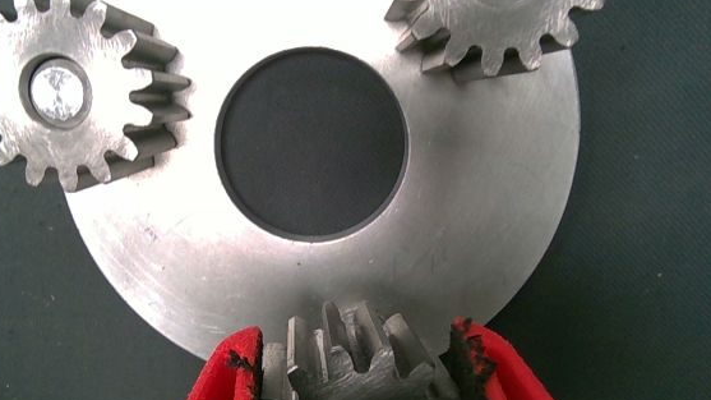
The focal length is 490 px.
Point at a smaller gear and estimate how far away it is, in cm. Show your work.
Location: (75, 86)
Edge pixels: (29, 183), (109, 5)
Size in pixels = √((109 - 29)² + (183 - 5)²) = 195 px
Actual size ≈ 4.2 cm
Distance from the camera = focal length · actual size / size in pixels = 490 · 4.2 / 195 = 10.6 cm
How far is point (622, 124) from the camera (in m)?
0.13
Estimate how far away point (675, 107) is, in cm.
12.9
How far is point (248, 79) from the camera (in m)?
0.13
